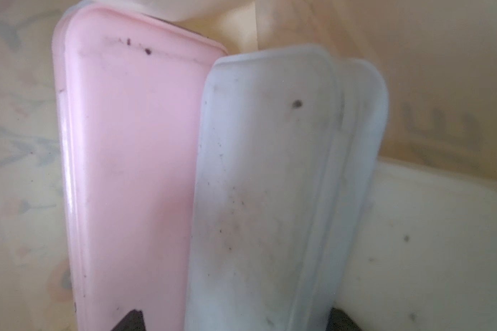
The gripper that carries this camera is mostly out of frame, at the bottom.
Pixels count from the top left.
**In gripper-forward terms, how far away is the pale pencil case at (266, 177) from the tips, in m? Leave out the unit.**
0.02

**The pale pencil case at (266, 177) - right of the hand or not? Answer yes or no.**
Yes

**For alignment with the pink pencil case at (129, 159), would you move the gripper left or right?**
left

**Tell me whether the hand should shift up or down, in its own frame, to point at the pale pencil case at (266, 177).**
up

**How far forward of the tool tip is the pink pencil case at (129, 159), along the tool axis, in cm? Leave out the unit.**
5

